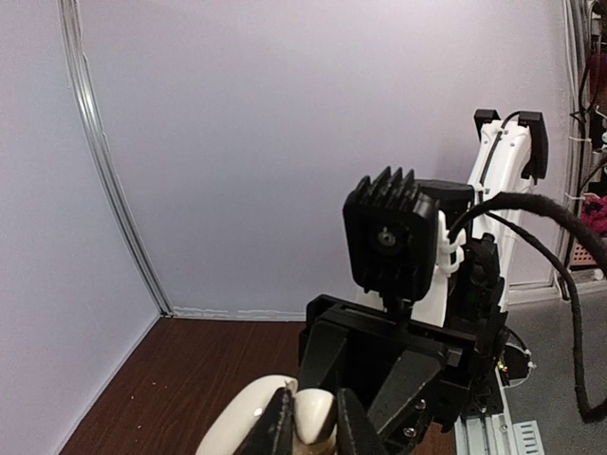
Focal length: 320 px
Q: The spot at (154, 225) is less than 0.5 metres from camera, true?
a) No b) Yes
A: a)
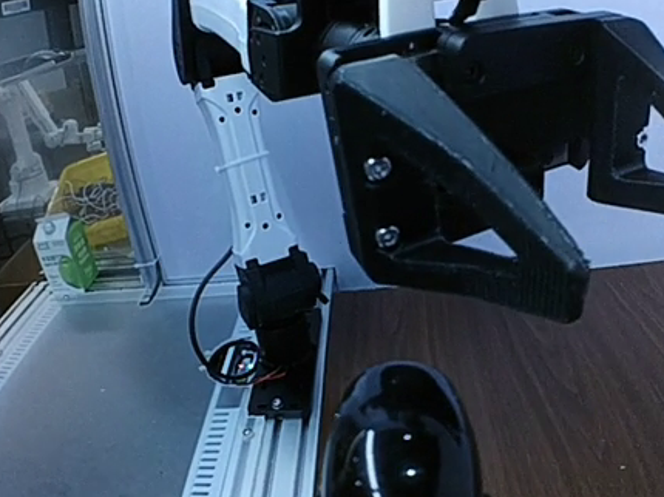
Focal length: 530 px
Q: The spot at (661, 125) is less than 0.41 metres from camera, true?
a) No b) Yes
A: a)
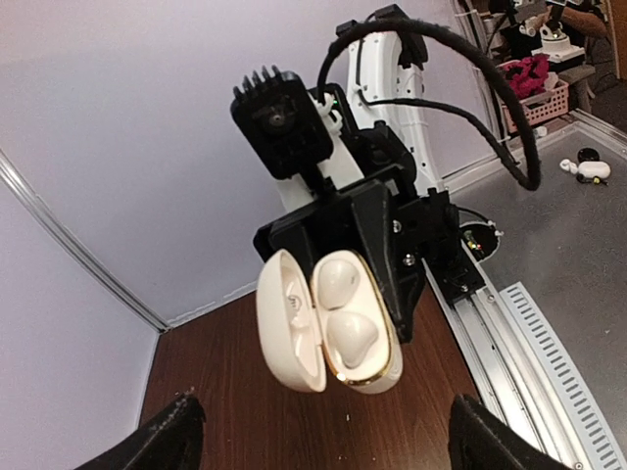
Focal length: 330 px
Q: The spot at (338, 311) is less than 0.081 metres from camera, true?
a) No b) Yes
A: a)
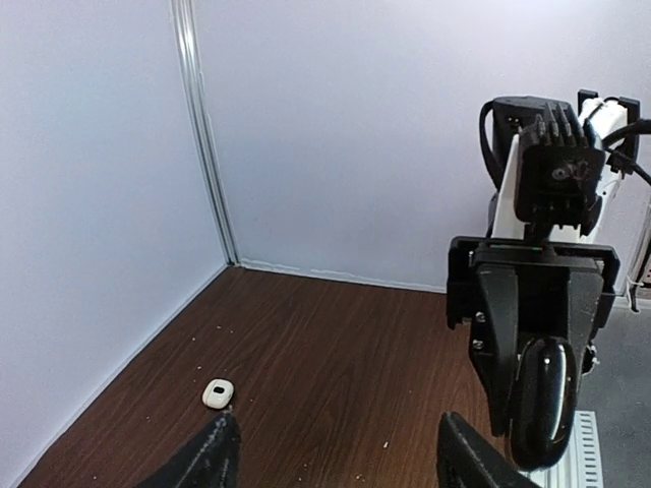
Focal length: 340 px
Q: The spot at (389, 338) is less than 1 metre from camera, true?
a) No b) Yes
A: b)
